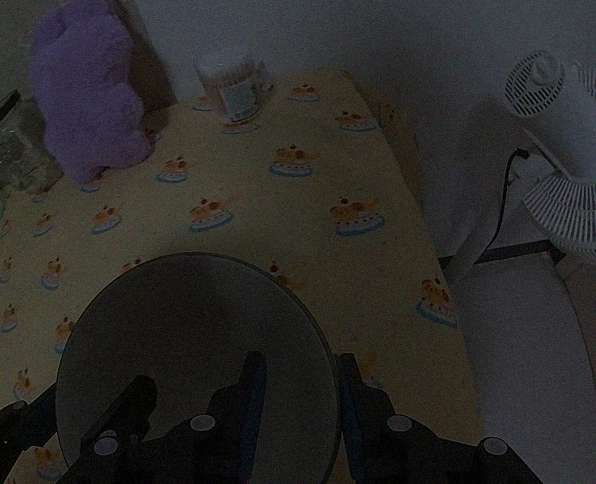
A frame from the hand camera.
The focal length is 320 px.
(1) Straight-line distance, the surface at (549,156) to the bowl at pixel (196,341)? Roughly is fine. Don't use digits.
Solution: Forty-one centimetres
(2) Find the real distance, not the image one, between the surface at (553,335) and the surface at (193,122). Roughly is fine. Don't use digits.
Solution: One hundred sixteen centimetres
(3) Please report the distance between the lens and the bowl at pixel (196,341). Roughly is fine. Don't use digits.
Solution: Fourteen centimetres
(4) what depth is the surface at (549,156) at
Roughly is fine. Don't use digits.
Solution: Twenty-nine centimetres
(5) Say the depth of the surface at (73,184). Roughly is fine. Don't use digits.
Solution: Thirty-two centimetres
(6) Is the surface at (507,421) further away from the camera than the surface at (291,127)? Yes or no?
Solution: Yes
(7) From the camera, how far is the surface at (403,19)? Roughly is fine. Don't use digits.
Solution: Thirty-one centimetres
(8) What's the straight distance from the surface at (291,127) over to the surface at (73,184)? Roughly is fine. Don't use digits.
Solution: Twenty-seven centimetres
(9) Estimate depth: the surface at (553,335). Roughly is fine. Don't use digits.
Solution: Seventy-eight centimetres
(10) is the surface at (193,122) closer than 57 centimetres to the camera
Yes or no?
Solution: Yes
